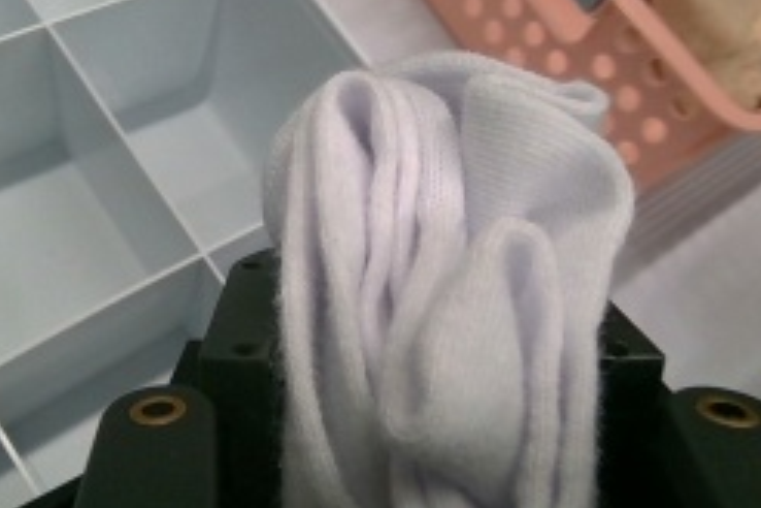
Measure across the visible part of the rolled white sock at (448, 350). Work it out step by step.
Real span ≈ 3.3 cm
Edges: (286, 350), (595, 350)
Apparent span = 595 − 286 = 309 px
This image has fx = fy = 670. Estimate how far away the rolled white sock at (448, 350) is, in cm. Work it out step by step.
Depth = focal length × real span ÷ apparent span = 670 × 3.3 ÷ 309 = 7.2 cm
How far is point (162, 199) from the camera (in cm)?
17.5
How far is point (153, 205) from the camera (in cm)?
18.3
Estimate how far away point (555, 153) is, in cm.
7.8
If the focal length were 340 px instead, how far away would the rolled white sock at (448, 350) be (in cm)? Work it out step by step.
Depth = focal length × real span ÷ apparent span = 340 × 3.3 ÷ 309 = 3.6 cm
